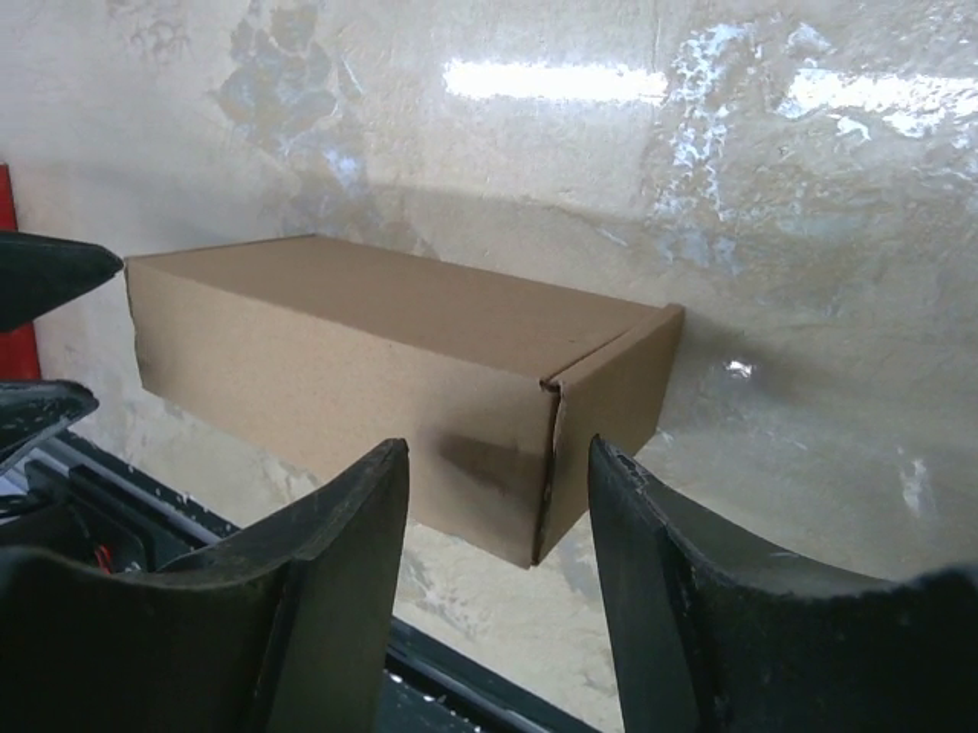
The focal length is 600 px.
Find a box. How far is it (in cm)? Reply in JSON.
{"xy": [398, 367], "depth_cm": 15.4}
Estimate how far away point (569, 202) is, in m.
0.218
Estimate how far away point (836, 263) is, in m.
0.178
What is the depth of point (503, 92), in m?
0.219
